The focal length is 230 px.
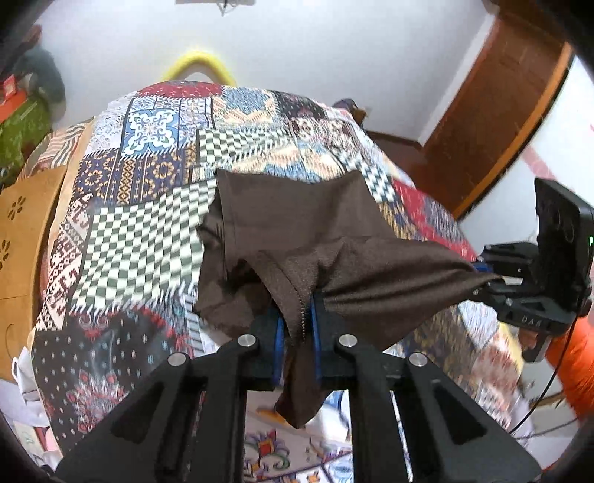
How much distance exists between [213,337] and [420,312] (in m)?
0.179

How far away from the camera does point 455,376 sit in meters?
0.191

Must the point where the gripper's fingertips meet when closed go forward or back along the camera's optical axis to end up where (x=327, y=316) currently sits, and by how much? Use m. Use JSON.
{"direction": "back", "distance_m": 0.034}

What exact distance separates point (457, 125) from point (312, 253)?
2.337 m

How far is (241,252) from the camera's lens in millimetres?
236

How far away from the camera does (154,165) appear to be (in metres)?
0.362

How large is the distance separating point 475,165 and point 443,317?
195.5 centimetres

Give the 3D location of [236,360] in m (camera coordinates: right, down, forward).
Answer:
(-0.021, 0.041, 0.068)

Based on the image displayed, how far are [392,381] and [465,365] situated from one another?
26.9 centimetres

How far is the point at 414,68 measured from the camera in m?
1.260

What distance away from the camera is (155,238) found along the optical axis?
0.276 meters

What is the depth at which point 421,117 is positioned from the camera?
178.2 centimetres

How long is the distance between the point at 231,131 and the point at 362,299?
44.3 centimetres

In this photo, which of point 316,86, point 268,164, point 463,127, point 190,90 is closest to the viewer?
point 268,164

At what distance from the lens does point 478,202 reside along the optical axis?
1.078 metres

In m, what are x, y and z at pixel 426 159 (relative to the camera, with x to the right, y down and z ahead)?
(1.336, -0.831, 2.005)

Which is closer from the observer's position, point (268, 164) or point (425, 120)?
point (268, 164)

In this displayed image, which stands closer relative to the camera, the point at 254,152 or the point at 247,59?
the point at 254,152

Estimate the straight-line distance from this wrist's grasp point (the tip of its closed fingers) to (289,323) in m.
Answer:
0.032

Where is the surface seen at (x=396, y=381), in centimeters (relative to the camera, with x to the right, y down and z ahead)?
(3.4, 4.9, 6.2)

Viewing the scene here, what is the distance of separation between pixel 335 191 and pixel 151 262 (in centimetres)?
27.2

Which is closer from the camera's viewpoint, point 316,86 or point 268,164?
point 268,164

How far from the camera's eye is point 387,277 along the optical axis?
140 mm

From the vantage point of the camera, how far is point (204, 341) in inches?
7.49

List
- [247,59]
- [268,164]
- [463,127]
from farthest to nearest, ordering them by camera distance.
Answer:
[463,127], [247,59], [268,164]

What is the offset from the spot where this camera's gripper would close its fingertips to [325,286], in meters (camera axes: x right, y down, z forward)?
(0.016, -0.008, -0.002)

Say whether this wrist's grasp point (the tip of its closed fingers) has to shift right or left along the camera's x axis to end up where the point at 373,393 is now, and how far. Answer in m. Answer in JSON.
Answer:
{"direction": "right", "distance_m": 0.022}
